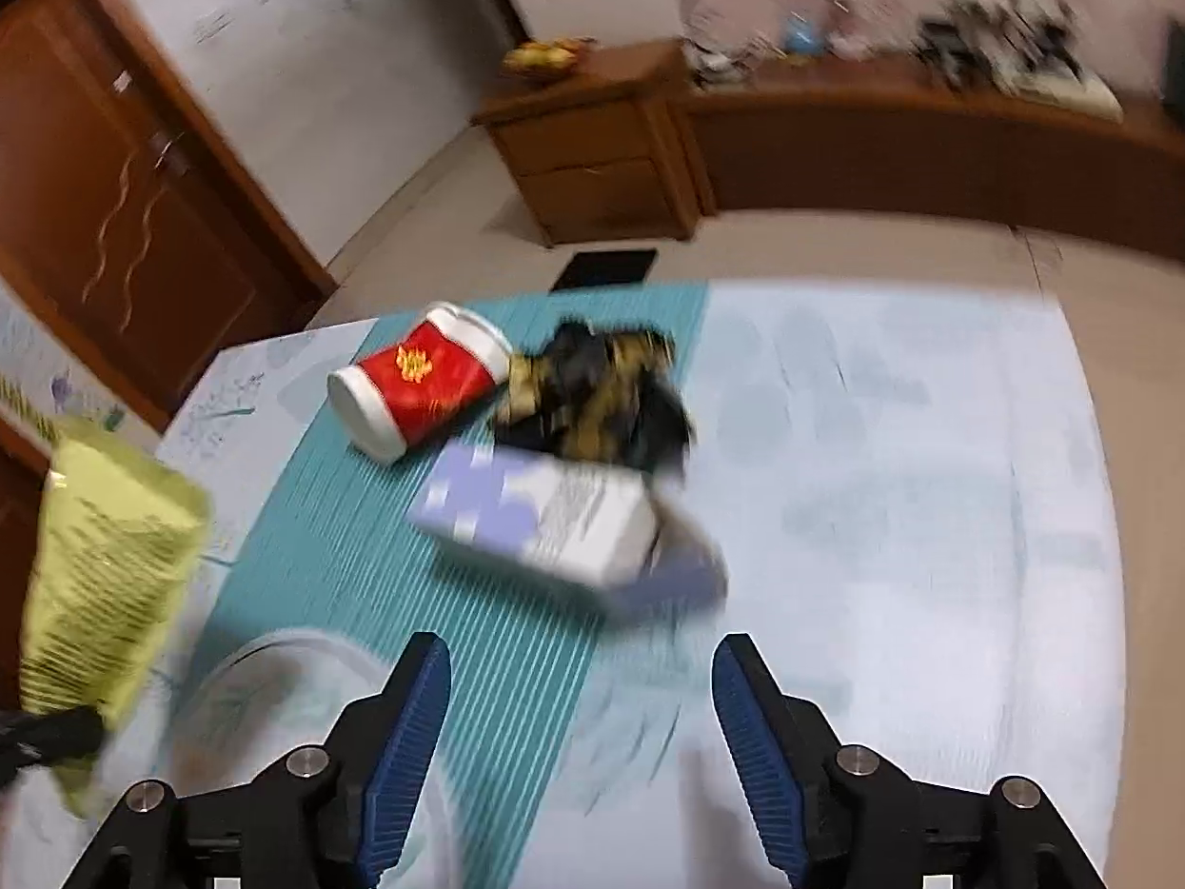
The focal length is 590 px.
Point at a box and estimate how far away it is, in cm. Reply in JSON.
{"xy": [545, 519], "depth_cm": 20.2}
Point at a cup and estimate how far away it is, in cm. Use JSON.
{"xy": [422, 381], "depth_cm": 27.8}
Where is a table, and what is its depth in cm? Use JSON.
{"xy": [936, 566], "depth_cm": 17.8}
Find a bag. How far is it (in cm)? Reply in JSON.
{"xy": [103, 576], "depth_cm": 17.2}
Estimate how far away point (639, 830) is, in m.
0.17
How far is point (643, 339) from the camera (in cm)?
22.3
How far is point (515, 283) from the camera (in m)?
1.72
